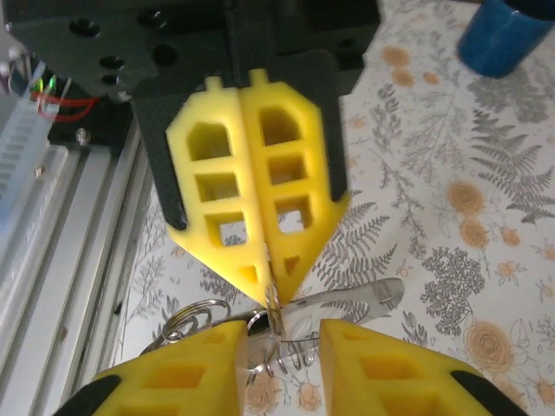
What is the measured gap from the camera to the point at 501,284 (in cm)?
31.6

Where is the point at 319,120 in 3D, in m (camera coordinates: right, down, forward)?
(0.010, -0.023, 0.089)

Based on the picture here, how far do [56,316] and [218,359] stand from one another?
26.0 cm

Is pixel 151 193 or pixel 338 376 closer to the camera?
pixel 338 376

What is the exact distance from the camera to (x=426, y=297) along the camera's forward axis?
0.302 meters

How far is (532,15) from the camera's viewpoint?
42.2 centimetres

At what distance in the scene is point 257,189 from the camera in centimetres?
9.0

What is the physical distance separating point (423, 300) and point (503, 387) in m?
0.089

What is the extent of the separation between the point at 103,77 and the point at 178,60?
0.029 metres

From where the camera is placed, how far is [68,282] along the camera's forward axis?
0.911ft

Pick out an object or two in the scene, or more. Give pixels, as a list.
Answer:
- silvery key (359, 298)

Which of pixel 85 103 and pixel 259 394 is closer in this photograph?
pixel 259 394

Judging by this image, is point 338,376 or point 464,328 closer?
point 338,376

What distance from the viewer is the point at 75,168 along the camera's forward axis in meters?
0.326

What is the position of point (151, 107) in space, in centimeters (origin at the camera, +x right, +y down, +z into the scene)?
(-3.2, -2.5, 8.5)

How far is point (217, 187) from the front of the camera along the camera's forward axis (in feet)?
0.314

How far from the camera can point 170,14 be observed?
0.083 metres

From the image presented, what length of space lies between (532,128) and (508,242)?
17.4 cm
